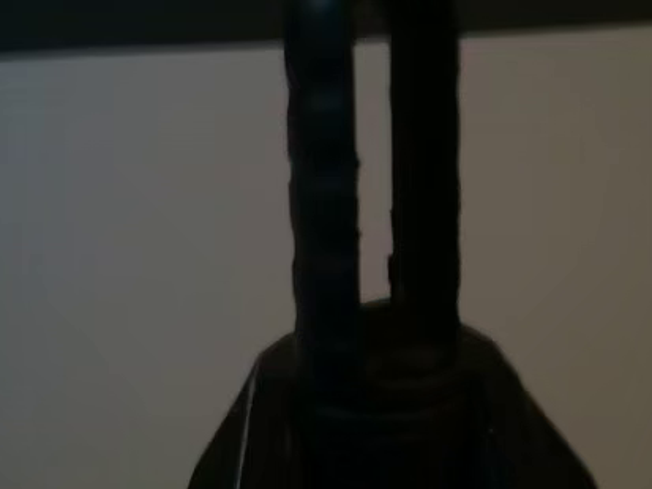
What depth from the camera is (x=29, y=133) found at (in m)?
0.310

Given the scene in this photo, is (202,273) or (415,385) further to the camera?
(202,273)

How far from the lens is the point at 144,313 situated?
1.106ft

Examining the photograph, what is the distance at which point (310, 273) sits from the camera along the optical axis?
2.70 inches

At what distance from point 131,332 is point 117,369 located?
2.3 cm

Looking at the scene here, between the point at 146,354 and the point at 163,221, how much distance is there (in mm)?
74

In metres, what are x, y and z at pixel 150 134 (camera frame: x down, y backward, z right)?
(-0.054, -0.312, -0.086)

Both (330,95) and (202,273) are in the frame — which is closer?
(330,95)

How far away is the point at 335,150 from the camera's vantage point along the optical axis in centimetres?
6.4

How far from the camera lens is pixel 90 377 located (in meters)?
0.345

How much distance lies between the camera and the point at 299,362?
0.075 meters

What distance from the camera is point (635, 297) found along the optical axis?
346mm

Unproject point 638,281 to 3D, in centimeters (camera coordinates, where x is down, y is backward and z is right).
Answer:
(2.0, -34.4, 16.7)

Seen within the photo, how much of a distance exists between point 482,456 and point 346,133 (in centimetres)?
4.0

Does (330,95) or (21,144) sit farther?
(21,144)

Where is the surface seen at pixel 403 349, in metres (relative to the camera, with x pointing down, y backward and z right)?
(0.012, -0.076, 0.009)

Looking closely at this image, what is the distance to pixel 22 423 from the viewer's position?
13.81 inches

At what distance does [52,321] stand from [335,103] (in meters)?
0.314

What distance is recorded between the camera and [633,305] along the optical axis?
34.7 centimetres

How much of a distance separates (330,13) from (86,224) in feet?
0.950
